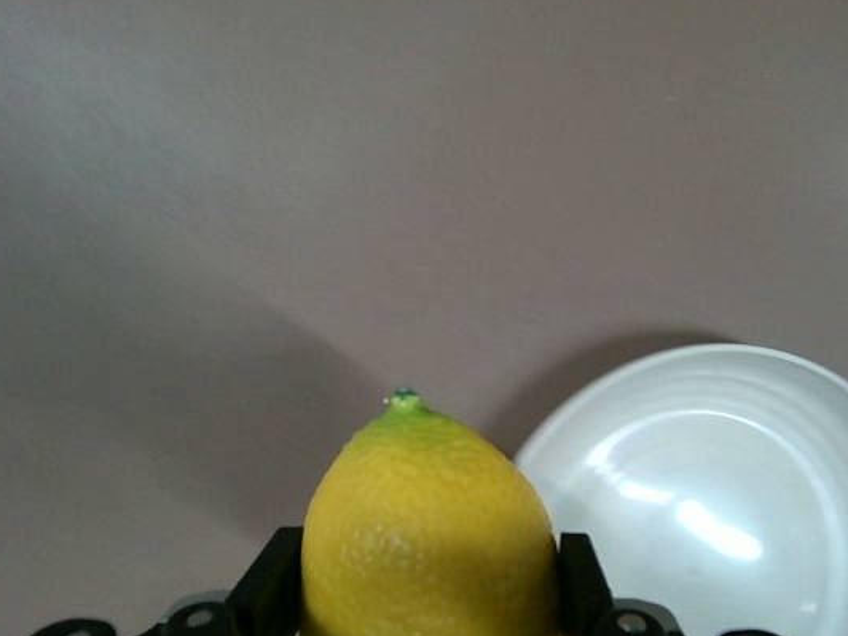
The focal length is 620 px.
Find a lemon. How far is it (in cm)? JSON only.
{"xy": [429, 616], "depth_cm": 11.9}
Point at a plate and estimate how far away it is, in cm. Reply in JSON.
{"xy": [745, 491], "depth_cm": 25.0}
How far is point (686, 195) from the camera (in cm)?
26.2
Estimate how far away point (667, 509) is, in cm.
24.8
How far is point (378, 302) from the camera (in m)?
0.241
